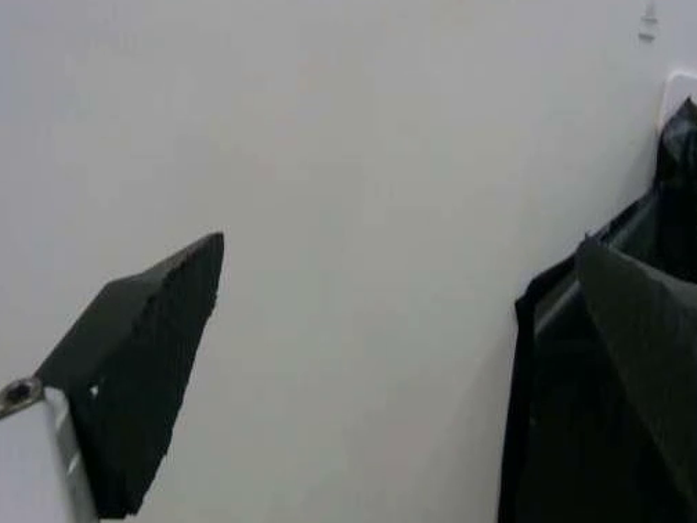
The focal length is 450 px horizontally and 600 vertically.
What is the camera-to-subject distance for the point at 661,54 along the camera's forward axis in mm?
443

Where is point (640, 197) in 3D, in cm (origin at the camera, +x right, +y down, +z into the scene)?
(30.6, -5.0, 45.9)

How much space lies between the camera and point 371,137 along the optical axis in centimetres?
45.1

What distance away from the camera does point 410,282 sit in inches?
18.49

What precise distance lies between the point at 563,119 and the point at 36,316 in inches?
22.10

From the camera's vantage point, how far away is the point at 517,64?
0.44 m

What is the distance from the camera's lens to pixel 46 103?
0.44m

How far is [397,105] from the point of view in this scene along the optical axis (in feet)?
1.47

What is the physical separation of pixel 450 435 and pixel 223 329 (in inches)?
10.13

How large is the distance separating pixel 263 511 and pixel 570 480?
32.5cm

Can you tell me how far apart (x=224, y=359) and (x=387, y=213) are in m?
0.20

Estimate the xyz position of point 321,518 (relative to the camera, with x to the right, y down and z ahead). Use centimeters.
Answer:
(-2.9, 21.2, 50.1)

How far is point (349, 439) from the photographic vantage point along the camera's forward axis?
0.49m

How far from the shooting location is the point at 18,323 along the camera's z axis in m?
0.47

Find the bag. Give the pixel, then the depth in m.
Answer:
(585, 428), 0.448 m
